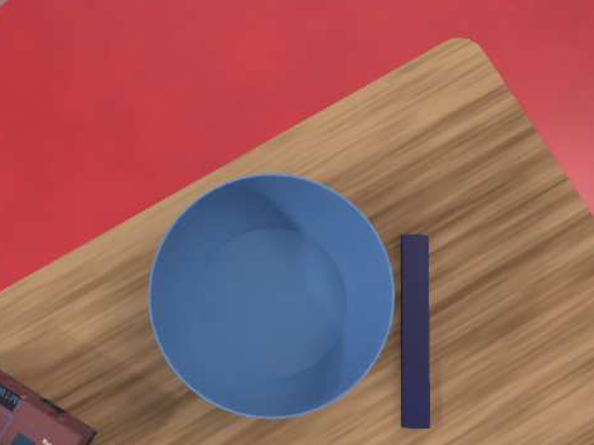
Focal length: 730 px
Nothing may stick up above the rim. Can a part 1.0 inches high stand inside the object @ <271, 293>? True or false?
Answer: True.
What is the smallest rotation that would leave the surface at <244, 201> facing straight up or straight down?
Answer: Roughly 69 degrees.
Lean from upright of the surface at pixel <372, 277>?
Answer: Roughly 22 degrees.
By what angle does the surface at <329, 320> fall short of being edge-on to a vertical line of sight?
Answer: Roughly 90 degrees.
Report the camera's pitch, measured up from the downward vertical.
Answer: Roughly 11 degrees.
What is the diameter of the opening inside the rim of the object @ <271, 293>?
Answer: Roughly 4.3 inches.
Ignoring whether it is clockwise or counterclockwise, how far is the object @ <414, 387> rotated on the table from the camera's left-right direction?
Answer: Roughly 89 degrees.
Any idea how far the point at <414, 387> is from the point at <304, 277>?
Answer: Roughly 3.1 inches.
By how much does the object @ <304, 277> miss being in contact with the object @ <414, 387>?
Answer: Roughly 1.0 inches.
